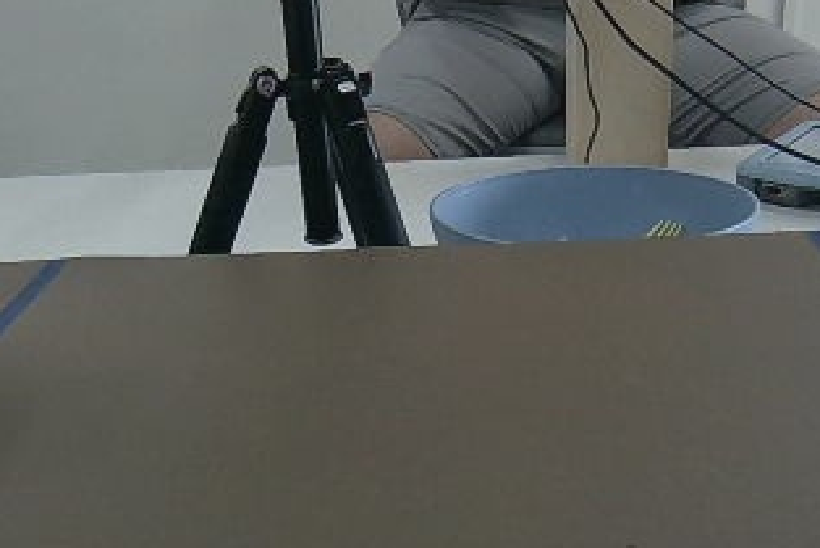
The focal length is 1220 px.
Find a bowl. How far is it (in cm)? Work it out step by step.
Location: (582, 200)
Edge pixels: (430, 208), (755, 197)
Span in pixels = sqrt((755 - 430)**2 + (208 - 197)**2) = 325 px
True span ~ 19.8 cm
Distance from the camera = focal length * true span / span in pixels = 1220 * 19.8 / 325 = 74.3 cm
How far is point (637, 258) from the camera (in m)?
0.610
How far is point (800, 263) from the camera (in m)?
0.593
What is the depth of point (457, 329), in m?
0.533
